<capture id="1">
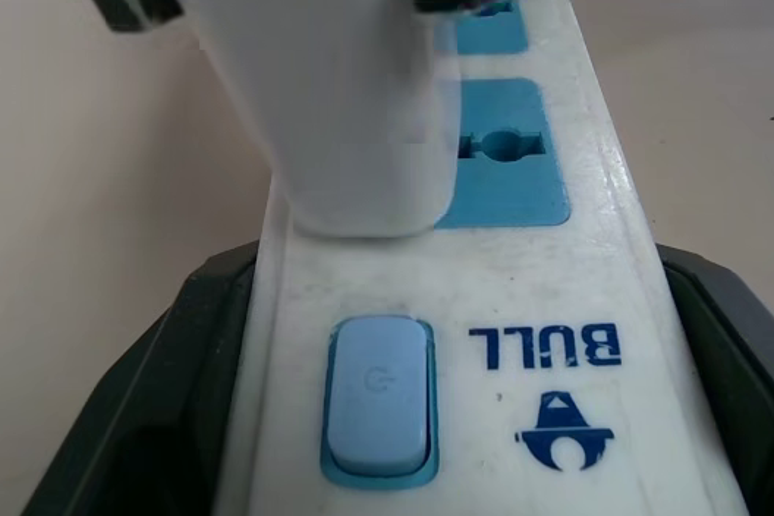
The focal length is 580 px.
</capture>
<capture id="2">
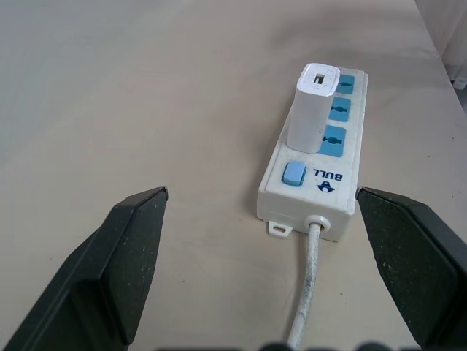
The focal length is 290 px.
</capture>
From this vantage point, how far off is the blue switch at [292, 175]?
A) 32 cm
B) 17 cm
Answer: B
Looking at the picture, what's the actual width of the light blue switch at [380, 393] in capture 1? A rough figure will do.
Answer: 1 cm
